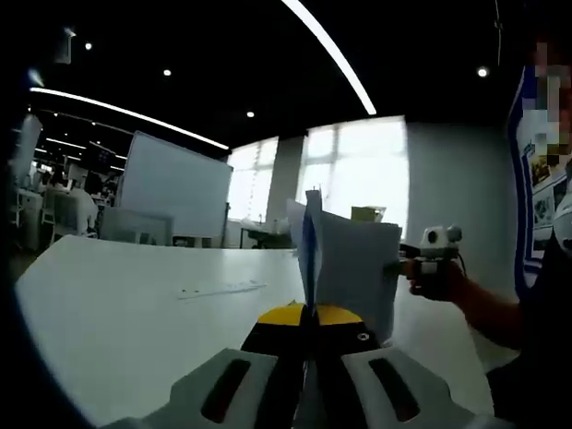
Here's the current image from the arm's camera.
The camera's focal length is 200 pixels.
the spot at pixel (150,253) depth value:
0.64 m.
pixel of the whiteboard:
(177,190)
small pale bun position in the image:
Not in view.
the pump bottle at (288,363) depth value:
No pump bottle in this image.
